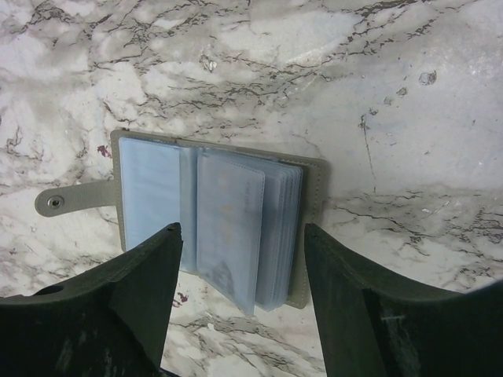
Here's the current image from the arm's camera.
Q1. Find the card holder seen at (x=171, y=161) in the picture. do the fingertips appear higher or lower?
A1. Lower

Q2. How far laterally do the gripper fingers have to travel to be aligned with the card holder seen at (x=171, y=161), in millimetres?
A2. Left: 49mm

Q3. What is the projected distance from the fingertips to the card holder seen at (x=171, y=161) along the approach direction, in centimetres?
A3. 6.6cm

